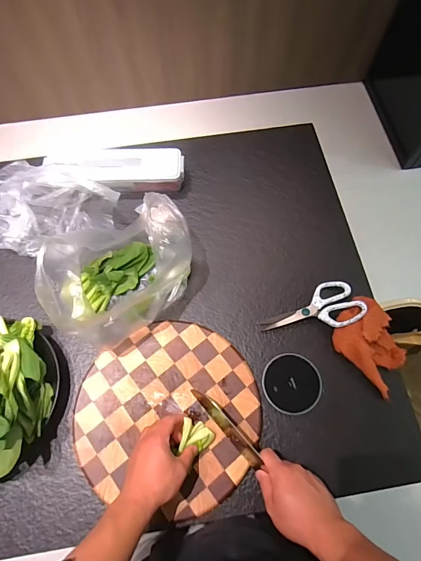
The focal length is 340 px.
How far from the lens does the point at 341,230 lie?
0.748 m

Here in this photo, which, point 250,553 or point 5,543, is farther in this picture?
point 5,543

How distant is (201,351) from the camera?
636 millimetres

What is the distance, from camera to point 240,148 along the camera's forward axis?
2.744 ft

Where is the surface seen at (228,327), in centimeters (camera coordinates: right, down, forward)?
(3.5, 9.3, 67.3)

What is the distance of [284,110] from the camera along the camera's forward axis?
2.021m

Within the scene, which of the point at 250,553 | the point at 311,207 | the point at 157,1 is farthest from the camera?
the point at 157,1

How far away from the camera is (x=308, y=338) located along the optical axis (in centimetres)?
66.0

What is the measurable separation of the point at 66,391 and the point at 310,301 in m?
0.501

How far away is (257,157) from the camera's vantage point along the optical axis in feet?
2.700

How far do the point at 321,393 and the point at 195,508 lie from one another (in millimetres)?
287

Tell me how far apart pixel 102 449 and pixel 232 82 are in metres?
1.937

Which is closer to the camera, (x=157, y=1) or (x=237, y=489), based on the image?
(x=237, y=489)

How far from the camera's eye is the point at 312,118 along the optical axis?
2.005 metres

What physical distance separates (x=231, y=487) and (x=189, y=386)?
0.173 metres

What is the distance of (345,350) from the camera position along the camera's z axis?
629 mm

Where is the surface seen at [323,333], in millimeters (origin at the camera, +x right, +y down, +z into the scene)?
(217, 102, 659)

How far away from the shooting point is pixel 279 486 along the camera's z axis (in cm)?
46.3

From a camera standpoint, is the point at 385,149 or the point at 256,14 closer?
the point at 256,14

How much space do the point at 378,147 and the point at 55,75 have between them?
1.766 metres

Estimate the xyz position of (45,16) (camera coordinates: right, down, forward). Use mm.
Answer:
(-723, -1160, 1501)

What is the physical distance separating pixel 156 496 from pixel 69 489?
0.218 metres

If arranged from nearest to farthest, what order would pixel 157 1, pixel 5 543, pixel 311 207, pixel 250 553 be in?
pixel 250 553 < pixel 5 543 < pixel 311 207 < pixel 157 1
